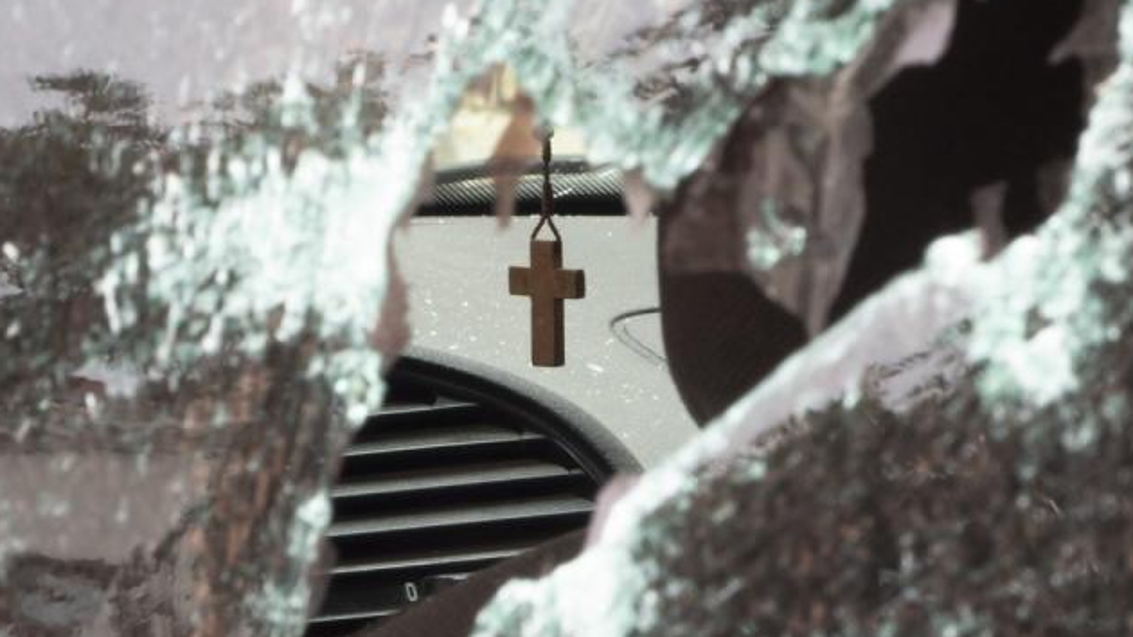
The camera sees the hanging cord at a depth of 964 mm.
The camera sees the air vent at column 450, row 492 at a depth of 1118 mm.
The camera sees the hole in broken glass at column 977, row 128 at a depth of 880 mm.
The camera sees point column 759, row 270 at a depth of 904 mm.
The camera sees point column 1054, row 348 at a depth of 875 mm.
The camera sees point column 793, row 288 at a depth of 898 mm.
